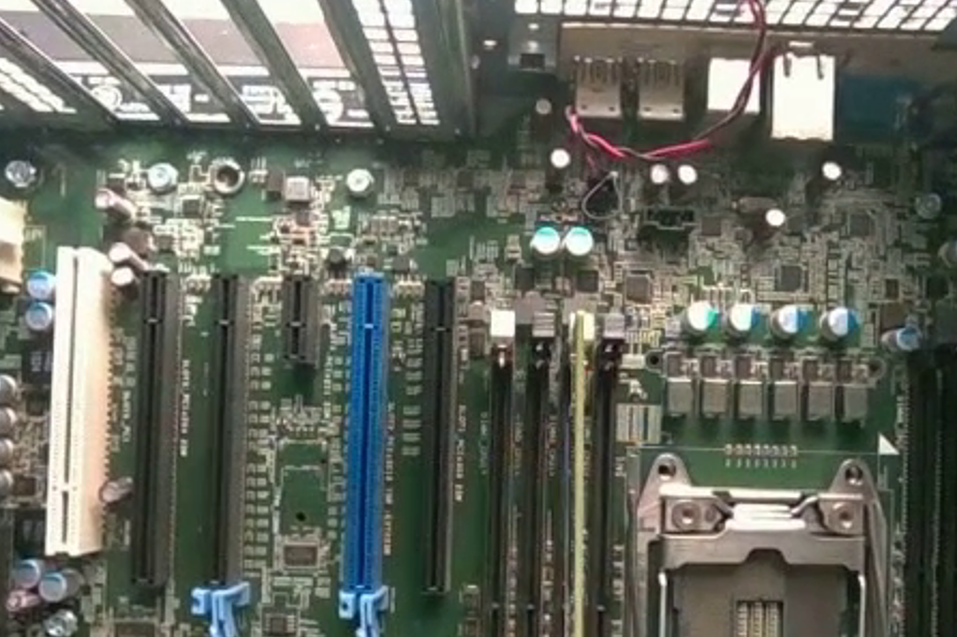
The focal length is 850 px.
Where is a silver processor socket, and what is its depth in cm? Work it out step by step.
Position in the image: (762, 620)
Edge pixels: (631, 625), (890, 634)
Apparent size = √((890 - 631)² + (634 - 625)²) = 259 px
Actual size ≈ 7.7 cm
Distance = focal length × actual size / apparent size = 850 × 7.7 / 259 = 25.3 cm
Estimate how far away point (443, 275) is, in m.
0.251
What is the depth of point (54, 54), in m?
0.204
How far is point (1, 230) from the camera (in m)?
0.237
